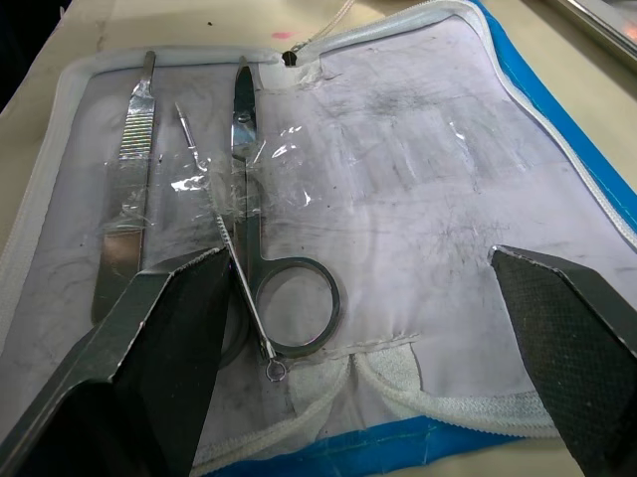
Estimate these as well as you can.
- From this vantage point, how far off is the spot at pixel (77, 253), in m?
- About 0.114 m
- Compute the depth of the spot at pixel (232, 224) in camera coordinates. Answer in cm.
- About 11.5 cm
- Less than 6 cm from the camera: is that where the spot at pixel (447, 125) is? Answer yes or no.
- No
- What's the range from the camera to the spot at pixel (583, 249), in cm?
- About 10.7 cm
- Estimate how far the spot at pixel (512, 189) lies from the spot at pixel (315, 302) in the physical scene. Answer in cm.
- About 7.1 cm
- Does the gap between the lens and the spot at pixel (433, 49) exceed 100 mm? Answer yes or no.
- Yes
